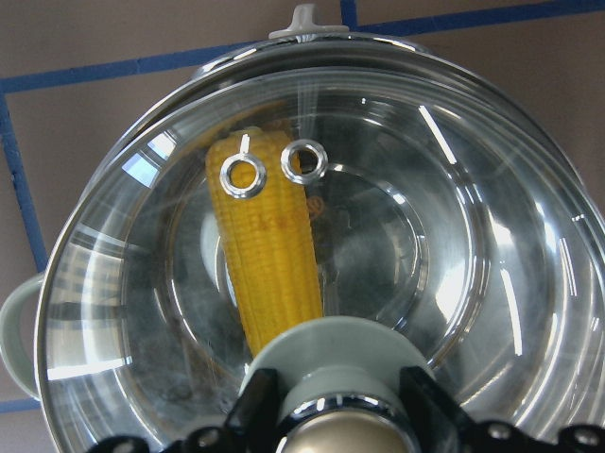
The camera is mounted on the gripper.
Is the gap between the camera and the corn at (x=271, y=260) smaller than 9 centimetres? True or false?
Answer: False.
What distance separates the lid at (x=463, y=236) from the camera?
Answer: 24.9 centimetres.
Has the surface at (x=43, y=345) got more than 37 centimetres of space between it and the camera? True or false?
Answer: False.
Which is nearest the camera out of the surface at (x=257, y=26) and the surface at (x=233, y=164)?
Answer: The surface at (x=233, y=164).
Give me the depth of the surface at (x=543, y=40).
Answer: 28.8 centimetres.
